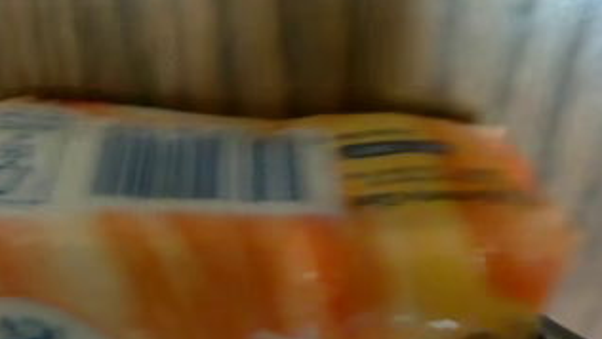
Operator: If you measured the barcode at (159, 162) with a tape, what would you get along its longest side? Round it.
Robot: My estimate is 3 cm.
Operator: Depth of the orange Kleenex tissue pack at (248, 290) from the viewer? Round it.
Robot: It's 7 cm away.
